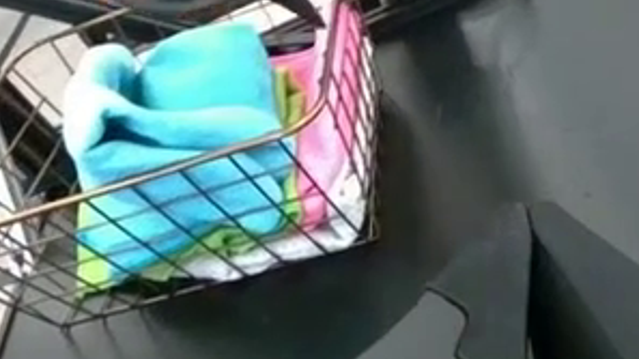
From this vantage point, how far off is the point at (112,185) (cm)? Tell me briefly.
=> The point at (112,185) has a depth from the camera of 40.7 centimetres.
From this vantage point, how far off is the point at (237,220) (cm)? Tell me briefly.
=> The point at (237,220) has a depth from the camera of 42.8 centimetres.
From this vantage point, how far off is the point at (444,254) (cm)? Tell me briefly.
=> The point at (444,254) has a depth from the camera of 40.7 centimetres.
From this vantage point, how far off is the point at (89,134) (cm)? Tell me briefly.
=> The point at (89,134) has a depth from the camera of 39.8 centimetres.
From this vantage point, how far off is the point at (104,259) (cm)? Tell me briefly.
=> The point at (104,259) has a depth from the camera of 46.8 centimetres.
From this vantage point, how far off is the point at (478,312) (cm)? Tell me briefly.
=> The point at (478,312) has a depth from the camera of 6.9 centimetres.
